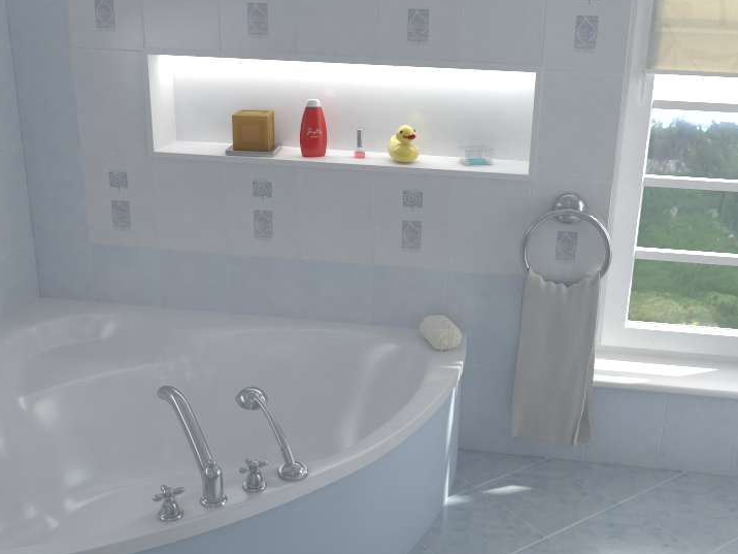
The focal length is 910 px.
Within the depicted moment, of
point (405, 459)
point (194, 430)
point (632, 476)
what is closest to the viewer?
point (194, 430)

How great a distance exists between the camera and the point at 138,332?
10.5ft

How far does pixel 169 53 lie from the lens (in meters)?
2.97

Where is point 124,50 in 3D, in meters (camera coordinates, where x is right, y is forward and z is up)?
(-0.79, 3.00, 0.73)

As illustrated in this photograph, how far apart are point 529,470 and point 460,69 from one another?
137 cm

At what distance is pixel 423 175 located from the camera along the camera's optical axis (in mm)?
2946

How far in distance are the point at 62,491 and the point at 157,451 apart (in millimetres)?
319

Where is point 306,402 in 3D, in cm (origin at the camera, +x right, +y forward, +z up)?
(-21, 310, -43)

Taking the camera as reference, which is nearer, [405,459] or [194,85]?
[405,459]

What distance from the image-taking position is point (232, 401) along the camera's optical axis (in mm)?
3060

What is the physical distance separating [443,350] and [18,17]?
1.76 m

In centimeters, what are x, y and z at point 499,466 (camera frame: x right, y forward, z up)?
(45, 313, -65)

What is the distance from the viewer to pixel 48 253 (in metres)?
3.30

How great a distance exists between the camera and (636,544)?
8.92ft

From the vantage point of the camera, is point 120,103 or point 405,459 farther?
point 120,103

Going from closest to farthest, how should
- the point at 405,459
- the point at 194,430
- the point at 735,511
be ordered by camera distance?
the point at 194,430 < the point at 405,459 < the point at 735,511

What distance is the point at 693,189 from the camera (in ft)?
9.82

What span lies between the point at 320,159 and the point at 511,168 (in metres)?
0.63

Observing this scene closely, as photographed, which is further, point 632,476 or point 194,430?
point 632,476

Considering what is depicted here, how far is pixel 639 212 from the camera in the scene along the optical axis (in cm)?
305

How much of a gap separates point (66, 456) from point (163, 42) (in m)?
1.34

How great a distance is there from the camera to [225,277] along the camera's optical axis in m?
3.20

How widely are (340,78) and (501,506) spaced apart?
4.93 ft
